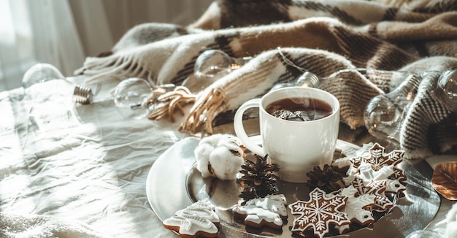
Question: How far is the pine cone at (258, 178) located from the white ceramic mug at (293, 134), in mm? No need to be exact.
Answer: 59 mm

Question: How far is the iced cookie with white glaze at (263, 212) from where the picture was taken, in mm? No need to be exact.
Answer: 772 mm

Question: Estimate the camera's range to the pine cone at (258, 178). I need it in mm. No need to be exact.
Answer: 814 mm

Question: What's the camera depth reading for the spot at (124, 94), in mm? No need to be exact.
Answer: 1062 mm

Question: whats closer to the camera the spot at (317, 128) or the spot at (402, 60)
Answer: The spot at (317, 128)

Question: depth of the white ceramic mug at (293, 134)
I need it in mm. No need to be exact.
Answer: 820 mm

Question: Guess how far the spot at (82, 174) is from the lens. I need it in mm. No need to be exact.
Answer: 902 mm

Question: Could you tell me how far apart the iced cookie with white glaze at (263, 212) and the spot at (402, 60) really are, in mm? No need to be exact.
Answer: 466 mm

